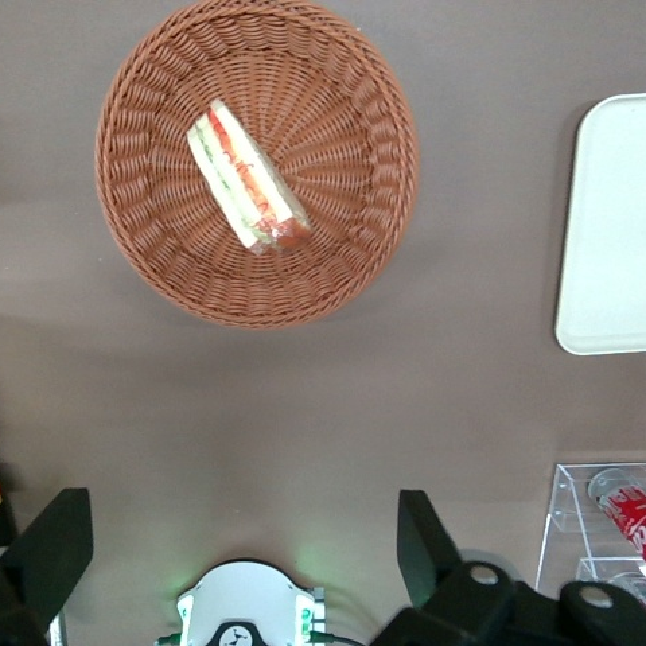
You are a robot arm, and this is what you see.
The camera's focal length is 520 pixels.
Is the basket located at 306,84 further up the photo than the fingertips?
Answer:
yes
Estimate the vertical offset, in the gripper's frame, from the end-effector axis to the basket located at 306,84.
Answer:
up 223 millimetres
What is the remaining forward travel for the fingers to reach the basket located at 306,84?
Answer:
359 millimetres
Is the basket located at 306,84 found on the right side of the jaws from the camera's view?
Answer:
yes
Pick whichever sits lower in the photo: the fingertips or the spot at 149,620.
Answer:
the spot at 149,620
